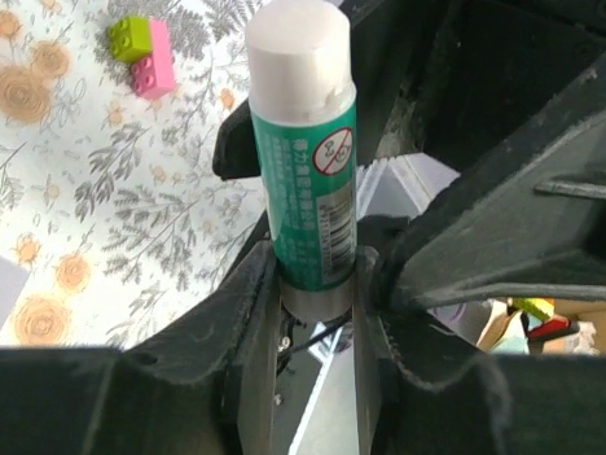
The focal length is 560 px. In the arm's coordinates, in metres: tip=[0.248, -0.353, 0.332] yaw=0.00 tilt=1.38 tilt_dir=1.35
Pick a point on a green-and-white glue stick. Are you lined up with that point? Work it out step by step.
Green-and-white glue stick: pixel (303, 128)
Going straight down, the gripper lands at: (315, 256)
Error right in the picture ≈ -0.048 m
Error up in the picture ≈ 0.005 m
Picture right, in the arm's axes = (cos(yaw), sin(yaw)) = (cos(0.00), sin(0.00)) = (1.000, 0.000)
Picture up, in the arm's axes = (-sin(yaw), cos(yaw)) = (0.000, 1.000)
Move = error right × picture right + error up × picture up = -0.048 × (1.000, 0.000) + 0.005 × (0.000, 1.000) = (-0.048, 0.005) m
Target = tip + move = (0.248, -0.353) + (-0.048, 0.005) = (0.200, -0.348) m
Length of the move = √((-0.048)² + 0.005²) = 0.048 m
Lined up (within 0.02 m)? 0.048 ≥ 0.02, so no
